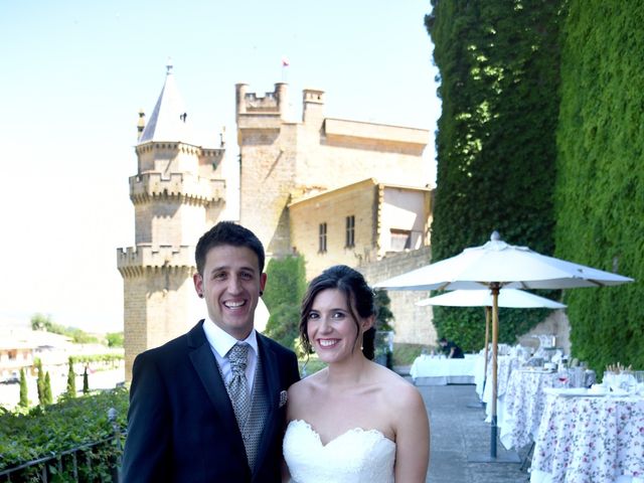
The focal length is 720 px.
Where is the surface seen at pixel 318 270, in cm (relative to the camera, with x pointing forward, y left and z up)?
(3431, 17, -136)

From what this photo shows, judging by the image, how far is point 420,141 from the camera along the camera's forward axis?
139 feet

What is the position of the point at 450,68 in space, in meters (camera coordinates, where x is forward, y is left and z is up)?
(17.36, -3.08, 4.14)

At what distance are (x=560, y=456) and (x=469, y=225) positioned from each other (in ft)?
38.6

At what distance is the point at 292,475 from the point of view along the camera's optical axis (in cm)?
254

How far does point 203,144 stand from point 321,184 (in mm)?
8426

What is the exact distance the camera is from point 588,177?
41.9 ft

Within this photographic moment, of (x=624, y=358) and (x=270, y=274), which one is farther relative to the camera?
(x=270, y=274)

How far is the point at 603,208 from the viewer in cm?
1154

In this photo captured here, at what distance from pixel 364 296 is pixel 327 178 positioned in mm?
37919

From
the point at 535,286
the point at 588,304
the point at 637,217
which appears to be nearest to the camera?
the point at 535,286

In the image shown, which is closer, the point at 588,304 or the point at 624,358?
the point at 624,358

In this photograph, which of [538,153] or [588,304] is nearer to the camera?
[588,304]

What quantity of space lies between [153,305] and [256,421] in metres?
37.3

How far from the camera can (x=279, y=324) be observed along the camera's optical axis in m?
31.8

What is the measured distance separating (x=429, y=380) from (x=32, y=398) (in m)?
34.6

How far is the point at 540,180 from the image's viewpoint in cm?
1628

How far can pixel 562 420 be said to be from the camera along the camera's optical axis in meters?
5.40

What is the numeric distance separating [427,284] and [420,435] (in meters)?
4.86

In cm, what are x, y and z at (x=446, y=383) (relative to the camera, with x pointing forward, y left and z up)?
(1504, -258, -296)

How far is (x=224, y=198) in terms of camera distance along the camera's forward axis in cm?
4269

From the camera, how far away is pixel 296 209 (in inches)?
1479

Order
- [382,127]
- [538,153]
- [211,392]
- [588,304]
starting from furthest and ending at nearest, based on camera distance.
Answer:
[382,127]
[538,153]
[588,304]
[211,392]
